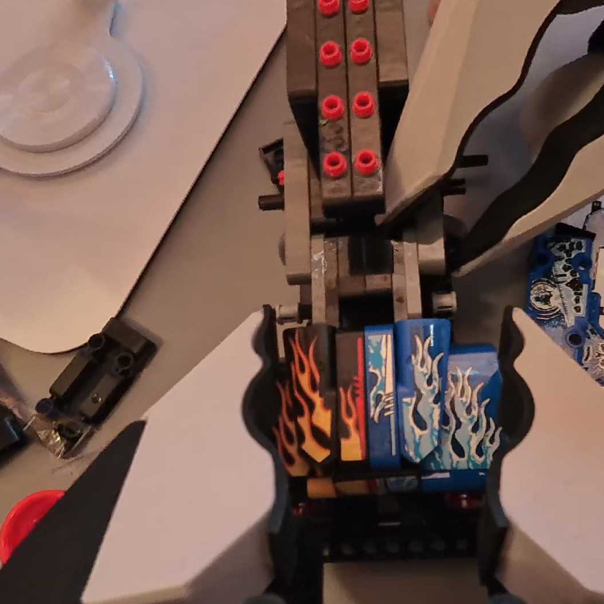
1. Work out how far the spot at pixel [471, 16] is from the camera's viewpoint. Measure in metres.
0.104 m, roughly.
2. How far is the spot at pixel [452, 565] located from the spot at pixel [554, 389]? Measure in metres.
I get 0.098 m.
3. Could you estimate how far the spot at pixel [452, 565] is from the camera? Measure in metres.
0.149 m or so.
